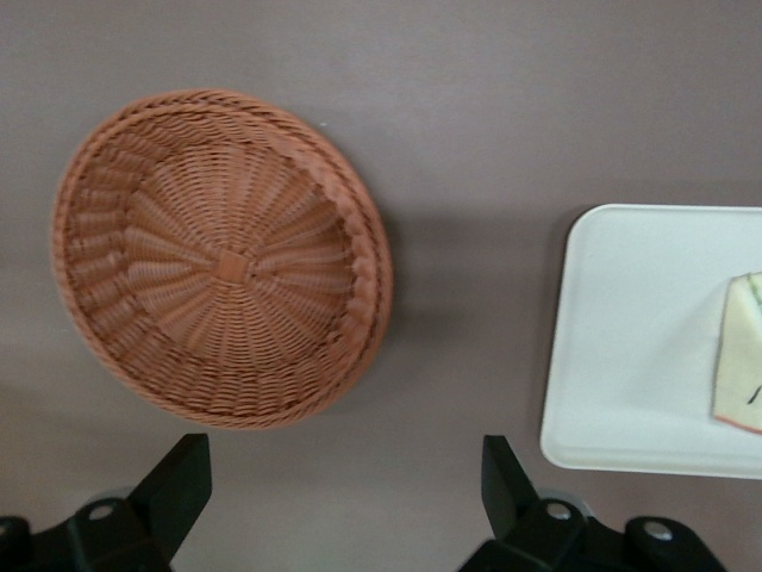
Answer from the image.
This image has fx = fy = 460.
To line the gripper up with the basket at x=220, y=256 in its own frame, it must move 41 mm up.
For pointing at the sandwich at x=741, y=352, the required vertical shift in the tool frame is down.
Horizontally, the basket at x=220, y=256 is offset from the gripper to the left.
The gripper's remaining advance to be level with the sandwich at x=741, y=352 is 256 mm.
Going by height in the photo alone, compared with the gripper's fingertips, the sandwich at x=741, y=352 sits higher.
